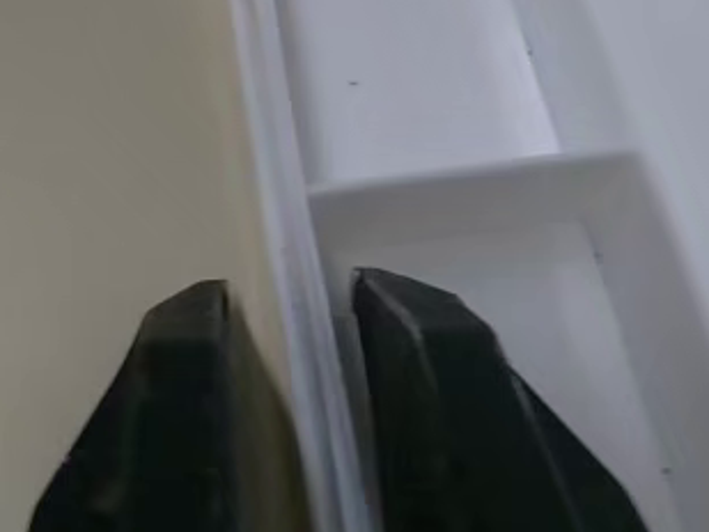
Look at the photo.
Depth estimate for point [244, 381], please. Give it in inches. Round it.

It's roughly 4 inches from the lens.

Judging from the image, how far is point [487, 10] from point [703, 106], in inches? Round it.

It comes to 1 inch.

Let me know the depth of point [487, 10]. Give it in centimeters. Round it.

I'd estimate 12 centimeters.

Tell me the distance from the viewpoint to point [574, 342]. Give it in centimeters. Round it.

Estimated at 10 centimeters.

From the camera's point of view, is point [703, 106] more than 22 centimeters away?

No

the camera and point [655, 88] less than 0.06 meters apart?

No

